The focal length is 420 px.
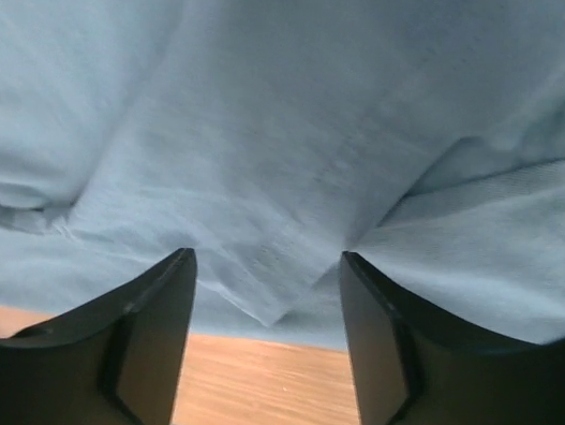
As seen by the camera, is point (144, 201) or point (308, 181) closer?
point (308, 181)

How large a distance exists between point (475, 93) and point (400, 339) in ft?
0.25

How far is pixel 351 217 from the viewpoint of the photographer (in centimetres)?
16.3

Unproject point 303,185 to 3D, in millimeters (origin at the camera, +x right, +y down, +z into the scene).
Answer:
(8, -11, 167)

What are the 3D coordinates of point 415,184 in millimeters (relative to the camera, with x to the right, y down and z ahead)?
(46, -10, 146)

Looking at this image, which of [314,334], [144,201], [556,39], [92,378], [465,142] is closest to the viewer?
[92,378]

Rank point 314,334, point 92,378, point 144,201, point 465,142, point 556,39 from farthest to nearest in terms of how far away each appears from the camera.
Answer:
point 314,334, point 144,201, point 465,142, point 556,39, point 92,378

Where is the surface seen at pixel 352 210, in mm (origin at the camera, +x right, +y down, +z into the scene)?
(27, -1, 162)

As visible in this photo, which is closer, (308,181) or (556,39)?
(556,39)

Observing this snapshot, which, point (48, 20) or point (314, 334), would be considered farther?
point (314, 334)

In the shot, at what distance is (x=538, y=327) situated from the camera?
17.1 cm

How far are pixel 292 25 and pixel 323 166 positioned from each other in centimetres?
5.2

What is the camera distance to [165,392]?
11.1 cm

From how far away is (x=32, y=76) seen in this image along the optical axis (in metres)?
0.19

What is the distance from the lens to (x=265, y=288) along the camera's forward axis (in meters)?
0.20

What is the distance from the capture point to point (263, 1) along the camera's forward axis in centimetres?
12.8

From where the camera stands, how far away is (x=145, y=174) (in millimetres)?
175

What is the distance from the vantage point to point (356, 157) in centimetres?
15.0

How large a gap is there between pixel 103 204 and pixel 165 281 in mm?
99

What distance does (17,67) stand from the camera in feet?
0.63

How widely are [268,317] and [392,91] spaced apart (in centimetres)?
12.2

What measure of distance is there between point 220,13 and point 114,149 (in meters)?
0.07

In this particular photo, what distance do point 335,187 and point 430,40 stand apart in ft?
0.20
